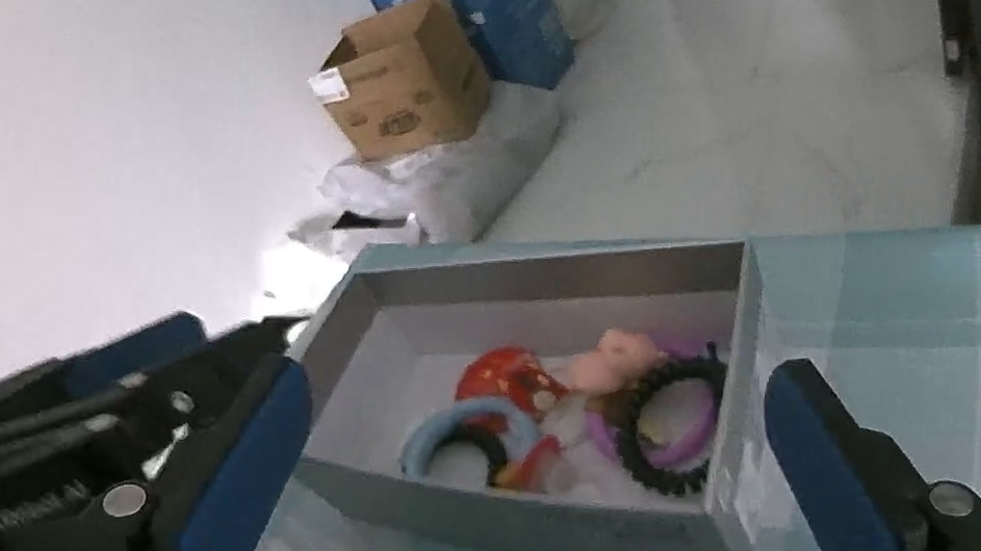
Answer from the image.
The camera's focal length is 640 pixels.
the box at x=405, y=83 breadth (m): 0.29
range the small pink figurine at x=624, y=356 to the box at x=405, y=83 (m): 0.95
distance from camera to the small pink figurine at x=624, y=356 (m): 0.23
